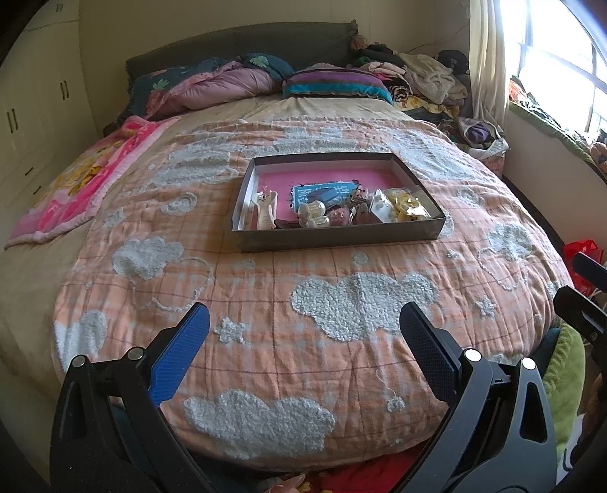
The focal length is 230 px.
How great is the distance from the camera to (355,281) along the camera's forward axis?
0.28 meters

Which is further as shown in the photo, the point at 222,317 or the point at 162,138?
the point at 162,138

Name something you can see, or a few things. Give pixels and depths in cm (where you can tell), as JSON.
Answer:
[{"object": "white hair clip", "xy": [266, 210], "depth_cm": 32.4}, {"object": "pink blanket", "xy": [86, 178]}, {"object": "shallow grey box", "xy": [334, 236], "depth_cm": 29.7}, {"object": "blue card", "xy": [323, 193], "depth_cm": 34.6}]

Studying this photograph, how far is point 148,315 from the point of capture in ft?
0.78

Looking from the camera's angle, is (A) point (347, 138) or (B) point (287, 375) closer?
(B) point (287, 375)

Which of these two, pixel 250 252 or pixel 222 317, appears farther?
pixel 250 252

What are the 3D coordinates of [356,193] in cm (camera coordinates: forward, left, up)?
(35.9, -8.5, 7.5)

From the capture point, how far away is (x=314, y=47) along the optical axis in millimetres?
1493

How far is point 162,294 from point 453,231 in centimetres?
44.2

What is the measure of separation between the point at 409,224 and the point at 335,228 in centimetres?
10.3

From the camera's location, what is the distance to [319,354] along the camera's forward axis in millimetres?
215

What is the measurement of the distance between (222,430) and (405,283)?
27.0 centimetres

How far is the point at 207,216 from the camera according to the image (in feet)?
1.19

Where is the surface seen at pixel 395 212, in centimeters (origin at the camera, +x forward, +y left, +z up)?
(31.4, -13.3, 4.1)

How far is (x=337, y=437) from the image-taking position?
0.17m

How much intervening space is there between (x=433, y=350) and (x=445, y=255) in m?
0.27

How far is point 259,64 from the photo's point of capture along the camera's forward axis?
3.415 feet

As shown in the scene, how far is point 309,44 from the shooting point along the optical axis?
147.3 centimetres
